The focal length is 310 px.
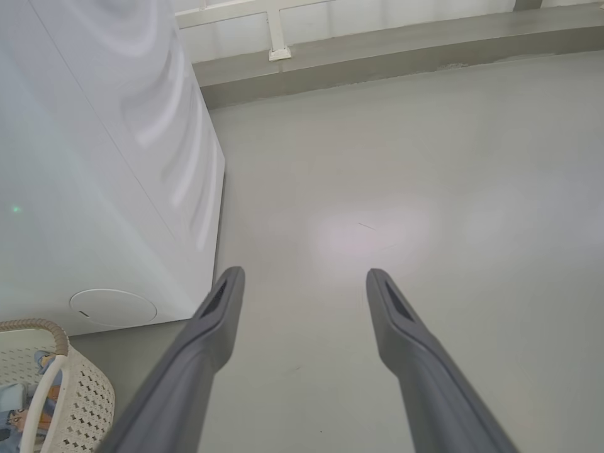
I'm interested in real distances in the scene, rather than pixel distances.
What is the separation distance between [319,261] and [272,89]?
66.4cm

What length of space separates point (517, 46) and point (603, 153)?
49.0cm

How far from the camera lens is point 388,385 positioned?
37.7 cm

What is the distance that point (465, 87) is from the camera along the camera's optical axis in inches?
34.18

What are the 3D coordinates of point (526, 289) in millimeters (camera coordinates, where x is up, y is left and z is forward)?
(-88, -312, 438)

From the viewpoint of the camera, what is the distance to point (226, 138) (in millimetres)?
845

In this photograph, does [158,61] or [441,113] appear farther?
[441,113]

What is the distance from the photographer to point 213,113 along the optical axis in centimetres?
95.9

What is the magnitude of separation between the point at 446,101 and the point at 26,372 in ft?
3.306

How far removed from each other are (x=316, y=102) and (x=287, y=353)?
0.736 metres

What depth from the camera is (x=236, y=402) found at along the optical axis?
0.384 m

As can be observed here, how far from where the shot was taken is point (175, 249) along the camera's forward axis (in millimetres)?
381

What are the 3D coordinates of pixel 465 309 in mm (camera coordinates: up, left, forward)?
(-114, -222, 429)

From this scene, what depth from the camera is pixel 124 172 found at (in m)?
0.288

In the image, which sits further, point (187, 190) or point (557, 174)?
point (557, 174)

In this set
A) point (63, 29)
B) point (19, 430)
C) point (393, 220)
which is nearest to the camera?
point (63, 29)

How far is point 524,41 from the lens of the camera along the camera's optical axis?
0.901 m

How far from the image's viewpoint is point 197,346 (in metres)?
0.071

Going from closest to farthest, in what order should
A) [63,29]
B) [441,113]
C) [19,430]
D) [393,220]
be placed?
1. [63,29]
2. [19,430]
3. [393,220]
4. [441,113]

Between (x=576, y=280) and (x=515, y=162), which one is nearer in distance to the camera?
(x=576, y=280)

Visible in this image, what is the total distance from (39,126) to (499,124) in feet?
2.742

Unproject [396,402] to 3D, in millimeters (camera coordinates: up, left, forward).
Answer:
(-204, -108, 364)

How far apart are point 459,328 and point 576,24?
106.0cm
